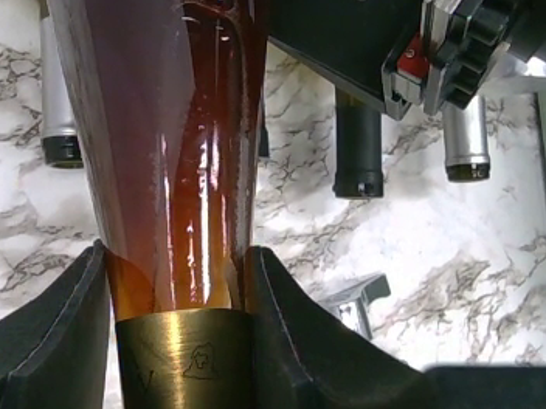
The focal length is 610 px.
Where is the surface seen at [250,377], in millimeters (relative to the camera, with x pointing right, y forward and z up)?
(-5, 123, -35)

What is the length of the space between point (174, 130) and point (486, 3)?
6.6cm

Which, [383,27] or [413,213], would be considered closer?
[383,27]

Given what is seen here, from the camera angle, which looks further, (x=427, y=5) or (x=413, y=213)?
(x=413, y=213)

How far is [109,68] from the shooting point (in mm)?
122

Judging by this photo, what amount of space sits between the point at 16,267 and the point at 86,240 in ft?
0.129

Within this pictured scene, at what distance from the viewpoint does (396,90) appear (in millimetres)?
173

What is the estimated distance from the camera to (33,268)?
0.307m

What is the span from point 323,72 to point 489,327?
352 mm

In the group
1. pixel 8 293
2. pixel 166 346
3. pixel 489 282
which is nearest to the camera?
pixel 166 346

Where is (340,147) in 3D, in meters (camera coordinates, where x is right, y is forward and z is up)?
(0.041, 0.380, 0.035)

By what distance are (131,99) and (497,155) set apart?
451 mm

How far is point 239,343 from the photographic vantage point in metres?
0.123

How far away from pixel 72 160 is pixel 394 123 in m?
0.264

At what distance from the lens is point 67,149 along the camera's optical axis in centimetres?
26.6

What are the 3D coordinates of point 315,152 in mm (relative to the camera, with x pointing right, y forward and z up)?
(28, 415, 35)

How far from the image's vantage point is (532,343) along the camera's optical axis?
0.517m

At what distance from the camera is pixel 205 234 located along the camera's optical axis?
0.121m

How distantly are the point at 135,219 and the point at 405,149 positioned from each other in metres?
0.368

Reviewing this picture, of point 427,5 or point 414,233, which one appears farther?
point 414,233

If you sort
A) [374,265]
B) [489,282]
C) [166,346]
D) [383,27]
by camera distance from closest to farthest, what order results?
[166,346] → [383,27] → [374,265] → [489,282]

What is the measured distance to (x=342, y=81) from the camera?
0.203 m

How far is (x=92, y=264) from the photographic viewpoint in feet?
0.411
